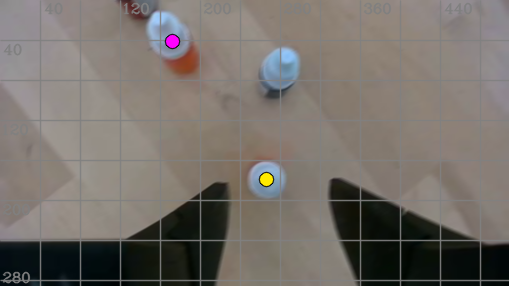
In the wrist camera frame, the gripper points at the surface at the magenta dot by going up.
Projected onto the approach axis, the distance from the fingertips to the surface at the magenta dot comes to 1 inch.
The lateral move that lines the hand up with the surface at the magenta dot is 2 inches to the left.
